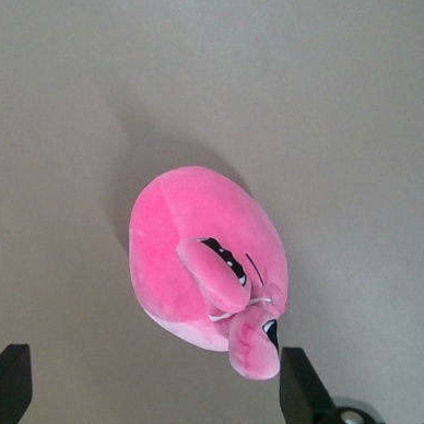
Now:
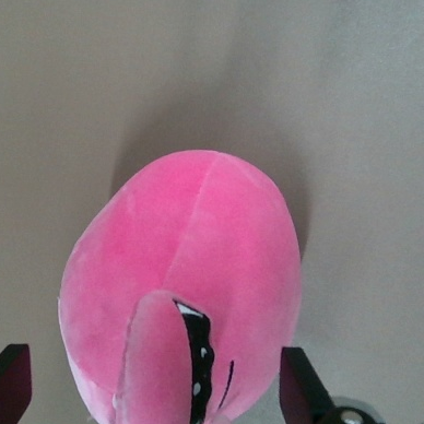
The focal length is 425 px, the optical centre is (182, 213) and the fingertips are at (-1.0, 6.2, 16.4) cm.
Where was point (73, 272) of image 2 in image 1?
[142, 287]
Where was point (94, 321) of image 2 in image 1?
[171, 293]
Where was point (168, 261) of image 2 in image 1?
[178, 235]
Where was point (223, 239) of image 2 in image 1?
[194, 207]
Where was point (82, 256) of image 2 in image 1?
[139, 275]
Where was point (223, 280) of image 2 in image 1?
[208, 222]
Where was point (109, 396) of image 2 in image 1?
[207, 318]
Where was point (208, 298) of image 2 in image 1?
[208, 234]
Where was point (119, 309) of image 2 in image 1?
[177, 275]
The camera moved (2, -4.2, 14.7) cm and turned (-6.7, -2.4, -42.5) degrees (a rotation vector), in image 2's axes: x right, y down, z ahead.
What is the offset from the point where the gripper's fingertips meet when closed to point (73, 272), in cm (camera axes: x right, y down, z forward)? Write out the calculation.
In image 1: (142, 287)
Lens distortion: small
Without the rotation = (142, 287) rotated by (6.7, 2.4, 42.5) degrees = (137, 201)
Disparity in y = 201 − 272 = -71 px
Pixels from centre = 201 − 213 = -12 px
Depth = (focal length × move down − pixels from centre × move ahead) ÷ disparity = (425 × (-4.2) − (-12) × 14.7) ÷ (-71) = (-1785 − (-176.4)) ÷ (-71) = -1608.6 ÷ (-71) = 22.7 cm
Right of the camera = (x − centre x) × depth ÷ focal length = (73 − 182) × 22.7 ÷ 425 = -5.8 cm
Down from the camera = (y − centre y) × depth ÷ focal length = (272 − 213) × 22.7 ÷ 425 = 3.2 cm
From the fingertips = (right, down, depth) − fingertips = (-5.8, 3.2, 22.7) − (-1.0, 6.2, 16.4) = (-4.8, -3.0, 6.3) cm
Between the fingers? no
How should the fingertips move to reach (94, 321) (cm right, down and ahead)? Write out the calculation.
In image 1: (171, 293)
Lens distortion: small
Without the rotation = (171, 293) rotated by (6.7, 2.4, 42.5) degrees = (154, 225)
Disparity in y = 225 − 321 = -96 px
Pixels from centre = 225 − 213 = 12 px
Depth = (focal length × move down − pixels from centre × move ahead) ÷ disparity = (425 × (-4.2) − 12 × 14.7) ÷ (-96) = (-1785 − 176.4) ÷ (-96) = -1961.4 ÷ (-96) = 20.4 cm
Right of the camera = (x − centre x) × depth ÷ focal length = (94 − 182) × 20.4 ÷ 425 = -4.2 cm
Down from the camera = (y − centre y) × depth ÷ focal length = (321 − 213) × 20.4 ÷ 425 = 5.2 cm
From the fingertips = (right, down, depth) − fingertips = (-4.2, 5.2, 20.4) − (-1.0, 6.2, 16.4) = (-3.2, -1.0, 4.0) cm
Between the fingers? no
